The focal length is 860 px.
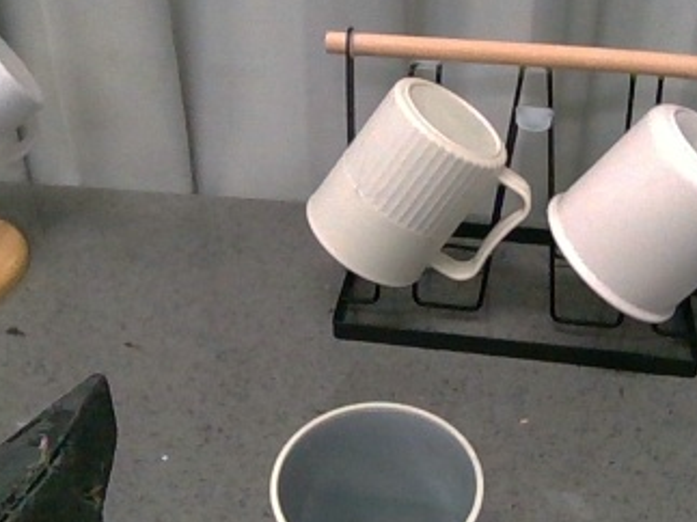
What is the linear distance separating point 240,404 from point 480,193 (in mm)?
182

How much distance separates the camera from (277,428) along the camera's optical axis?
48.6 cm

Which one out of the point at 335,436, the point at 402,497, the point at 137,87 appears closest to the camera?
the point at 335,436

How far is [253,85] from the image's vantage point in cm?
63.9

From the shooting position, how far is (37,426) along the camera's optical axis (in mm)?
88

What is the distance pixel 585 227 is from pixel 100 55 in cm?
38.0

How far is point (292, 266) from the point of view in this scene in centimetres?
61.4

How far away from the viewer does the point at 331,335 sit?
0.55 m

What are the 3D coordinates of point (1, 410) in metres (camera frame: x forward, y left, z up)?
(0.502, 0.197, -0.085)

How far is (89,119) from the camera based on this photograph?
668 millimetres

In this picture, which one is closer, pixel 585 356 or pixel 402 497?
pixel 402 497

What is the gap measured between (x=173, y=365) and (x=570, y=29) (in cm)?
36.0

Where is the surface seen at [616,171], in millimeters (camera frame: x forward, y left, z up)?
(448, -142, 48)

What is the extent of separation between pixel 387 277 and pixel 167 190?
0.916 ft

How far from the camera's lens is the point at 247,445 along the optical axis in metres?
0.48

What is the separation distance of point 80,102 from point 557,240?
0.39 m

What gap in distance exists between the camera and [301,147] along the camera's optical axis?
0.66 m

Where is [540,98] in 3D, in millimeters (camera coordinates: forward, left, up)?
(515, -117, 100)

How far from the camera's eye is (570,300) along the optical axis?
22.32 inches

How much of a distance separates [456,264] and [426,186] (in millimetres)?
80

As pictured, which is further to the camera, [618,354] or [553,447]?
[618,354]

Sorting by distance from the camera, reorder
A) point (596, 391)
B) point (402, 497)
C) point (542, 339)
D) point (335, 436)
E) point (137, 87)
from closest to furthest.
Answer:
point (335, 436) < point (402, 497) < point (596, 391) < point (542, 339) < point (137, 87)

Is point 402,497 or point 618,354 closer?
point 402,497
